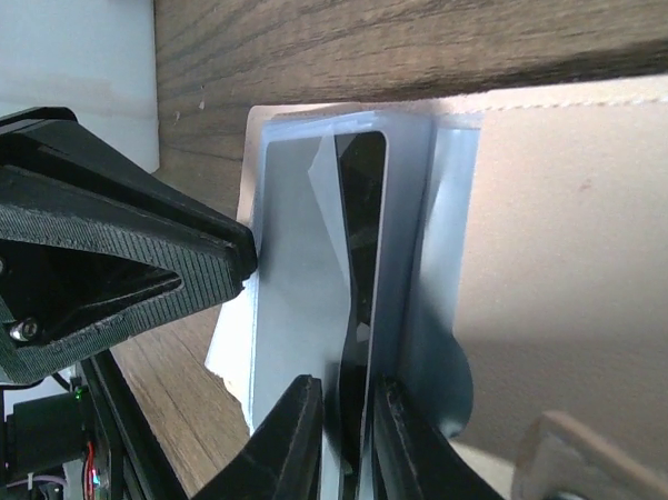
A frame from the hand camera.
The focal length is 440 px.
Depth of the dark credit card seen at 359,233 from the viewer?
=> 9.6 centimetres
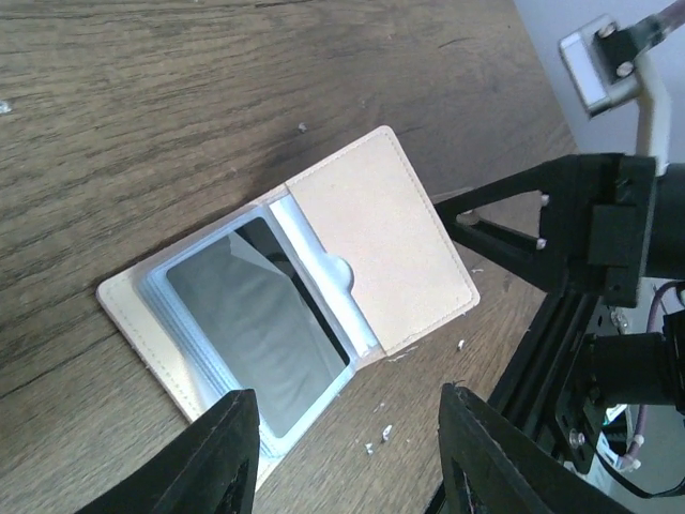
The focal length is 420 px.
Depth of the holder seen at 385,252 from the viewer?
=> 20.7 centimetres
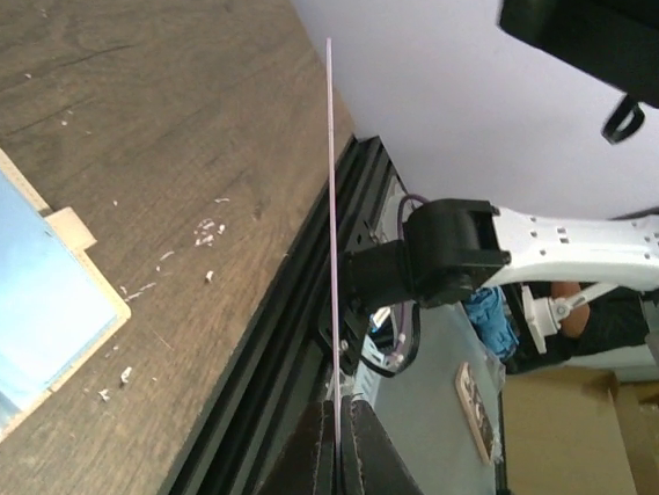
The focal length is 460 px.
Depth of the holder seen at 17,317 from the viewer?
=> 19.2 centimetres
